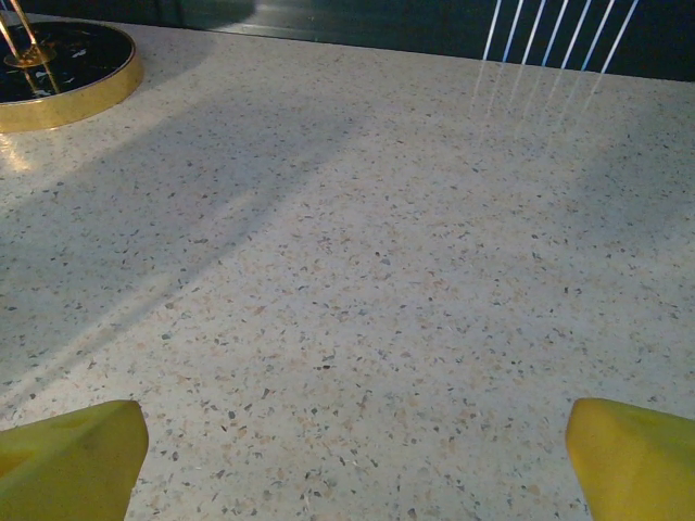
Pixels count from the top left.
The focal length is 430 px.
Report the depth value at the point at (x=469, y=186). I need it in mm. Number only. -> 274
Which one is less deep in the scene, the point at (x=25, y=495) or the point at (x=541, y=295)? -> point at (x=25, y=495)
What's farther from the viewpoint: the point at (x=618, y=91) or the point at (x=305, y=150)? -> point at (x=618, y=91)
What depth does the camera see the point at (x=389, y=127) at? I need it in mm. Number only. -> 318
